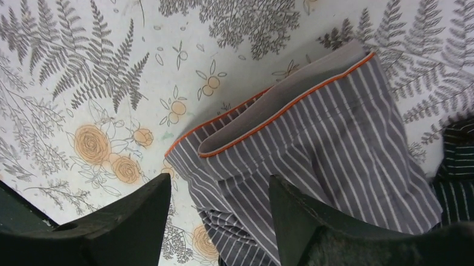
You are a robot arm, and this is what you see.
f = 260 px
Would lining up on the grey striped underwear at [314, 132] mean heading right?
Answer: Yes
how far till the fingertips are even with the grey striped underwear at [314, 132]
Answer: 0.035 m
